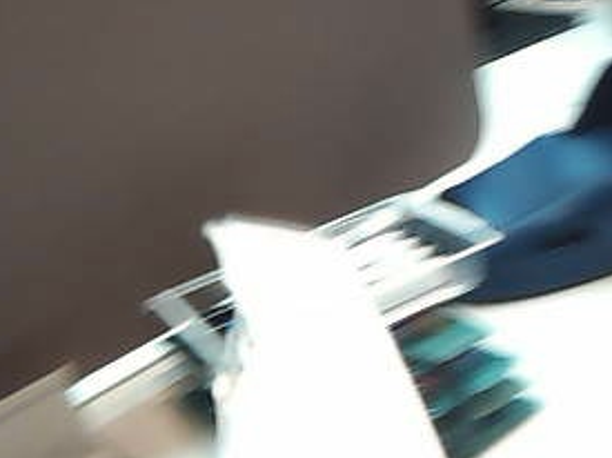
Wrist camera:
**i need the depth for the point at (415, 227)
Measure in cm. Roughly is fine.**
roughly 61 cm

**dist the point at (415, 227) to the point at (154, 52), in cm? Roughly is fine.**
roughly 19 cm

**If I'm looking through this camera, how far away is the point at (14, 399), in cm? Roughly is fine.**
roughly 57 cm

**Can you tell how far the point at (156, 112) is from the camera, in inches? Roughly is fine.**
roughly 25 in

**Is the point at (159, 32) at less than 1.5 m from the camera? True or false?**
true

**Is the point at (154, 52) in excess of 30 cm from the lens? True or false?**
true

